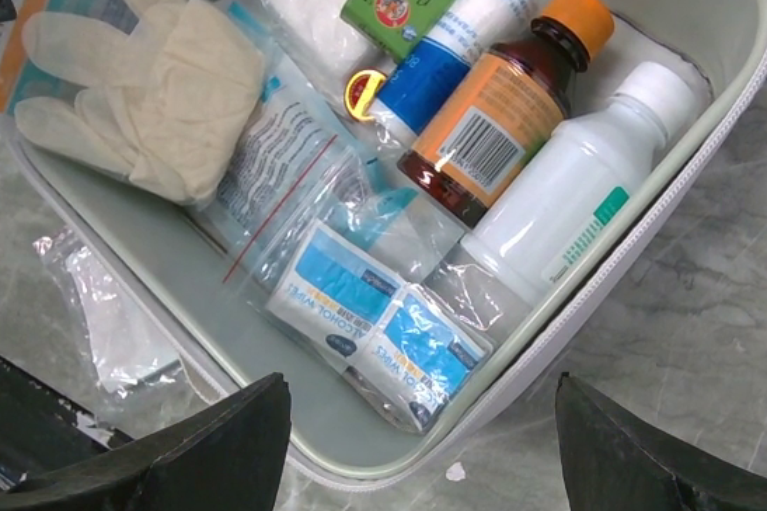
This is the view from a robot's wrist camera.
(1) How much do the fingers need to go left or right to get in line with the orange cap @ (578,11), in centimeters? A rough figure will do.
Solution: Best guess: 6 centimeters right.
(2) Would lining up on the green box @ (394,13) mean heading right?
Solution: no
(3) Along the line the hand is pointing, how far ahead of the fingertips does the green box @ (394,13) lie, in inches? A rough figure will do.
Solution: 7 inches ahead.
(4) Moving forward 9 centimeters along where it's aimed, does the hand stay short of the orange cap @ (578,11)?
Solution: yes
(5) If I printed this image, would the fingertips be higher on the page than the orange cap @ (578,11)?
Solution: No.
